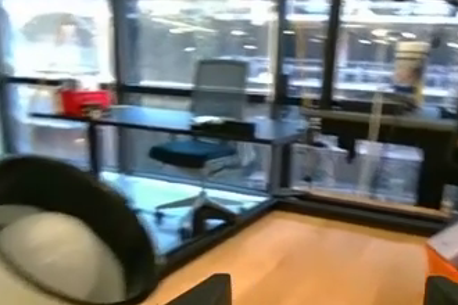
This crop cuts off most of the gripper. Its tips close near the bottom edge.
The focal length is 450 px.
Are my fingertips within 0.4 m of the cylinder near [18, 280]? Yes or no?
Yes
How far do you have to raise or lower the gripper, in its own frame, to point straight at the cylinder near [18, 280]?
0.044 m down
